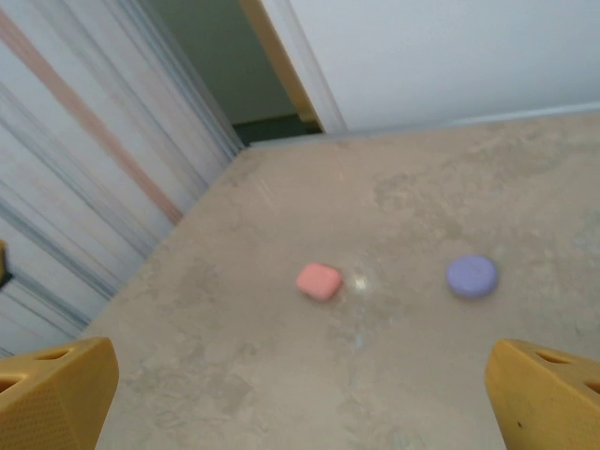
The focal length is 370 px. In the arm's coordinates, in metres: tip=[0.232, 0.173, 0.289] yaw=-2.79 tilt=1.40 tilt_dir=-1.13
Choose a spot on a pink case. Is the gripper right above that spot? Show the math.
Pink case: pixel (320, 278)
Spot straight below the gripper: below the picture
Offset right in the picture ≈ -0.097 m
Offset up in the picture ≈ 0.279 m
Picture right, in the arm's axes = (cos(yaw), sin(yaw)) = (cos(-2.79), sin(-2.79)) = (-0.939, -0.344)
Picture up, in the arm's axes = (-sin(yaw), cos(yaw)) = (0.344, -0.939)
Move = offset right × picture right + offset up × picture up = -0.097 × (-0.939, -0.344) + 0.279 × (0.344, -0.939) = (0.187, -0.229) m
New position = tip + move = (0.232, 0.173) + (0.187, -0.229) = (0.419, -0.056) m
Distance to move = √(0.187² + (-0.229)²) = 0.296 m
Lined up (within 0.02 m)? 0.296 ≥ 0.02, so no
